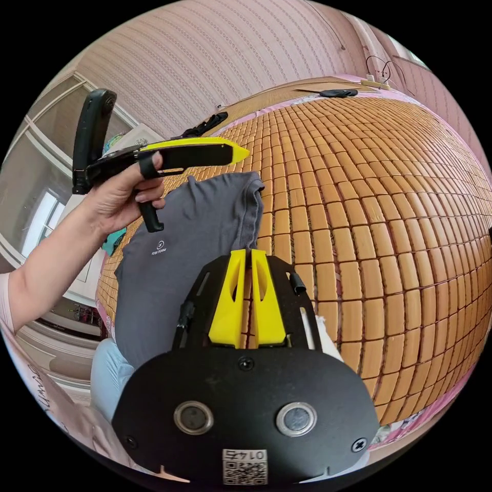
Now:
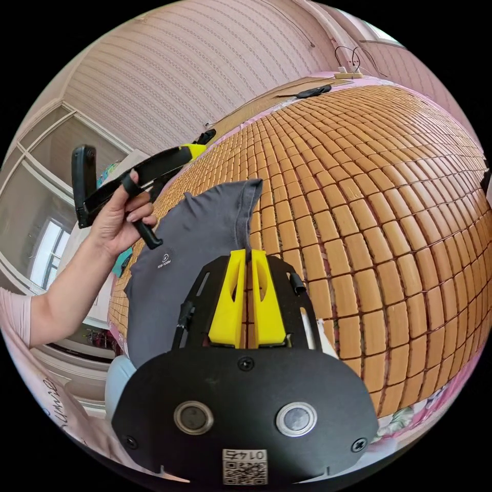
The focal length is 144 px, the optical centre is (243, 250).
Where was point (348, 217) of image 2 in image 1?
[367, 238]
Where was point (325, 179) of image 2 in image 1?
[347, 191]
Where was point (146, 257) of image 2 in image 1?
[140, 240]
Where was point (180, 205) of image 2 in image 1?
[181, 189]
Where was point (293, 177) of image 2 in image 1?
[313, 180]
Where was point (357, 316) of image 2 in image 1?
[359, 342]
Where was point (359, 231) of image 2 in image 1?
[376, 257]
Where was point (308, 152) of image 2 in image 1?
[331, 156]
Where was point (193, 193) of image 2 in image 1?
[197, 178]
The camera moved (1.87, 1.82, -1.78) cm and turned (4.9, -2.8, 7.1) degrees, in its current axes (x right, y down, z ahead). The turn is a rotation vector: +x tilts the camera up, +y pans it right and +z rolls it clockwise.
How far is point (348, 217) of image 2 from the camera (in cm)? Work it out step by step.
In image 1: (367, 238)
Lens distortion: too large to triangulate
Depth by eye ≈ 13.0 cm
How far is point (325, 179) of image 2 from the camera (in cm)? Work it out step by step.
In image 1: (347, 191)
Lens distortion: too large to triangulate
Depth by eye ≈ 16.6 cm
